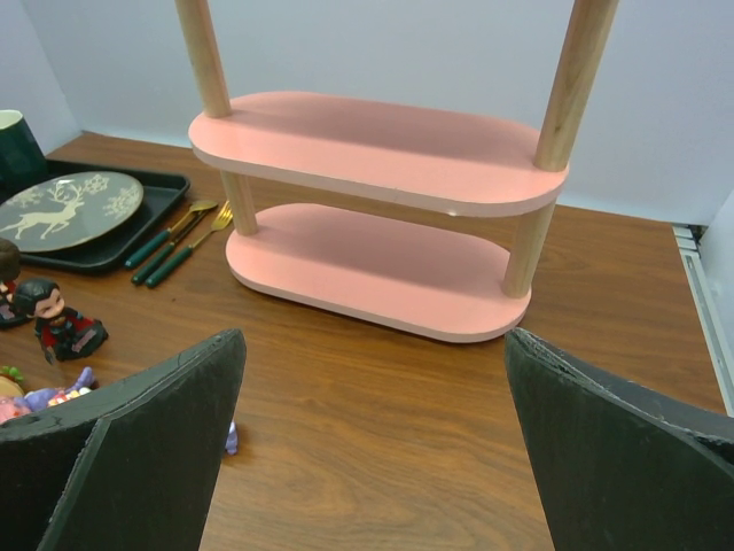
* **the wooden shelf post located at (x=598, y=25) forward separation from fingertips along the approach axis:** 26.6 centimeters
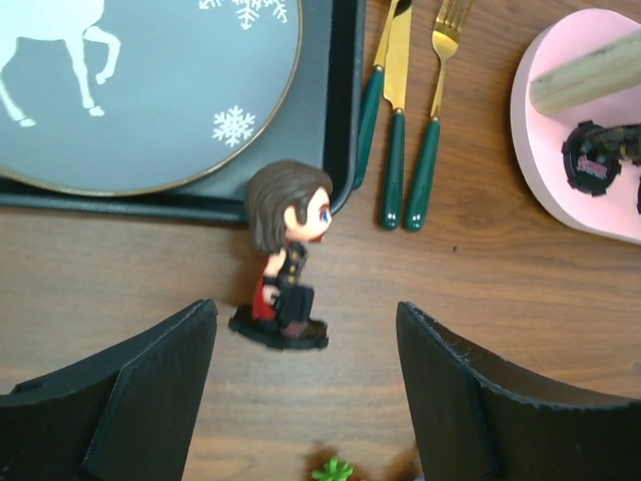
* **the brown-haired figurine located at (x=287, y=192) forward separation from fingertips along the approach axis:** 6.6 centimeters
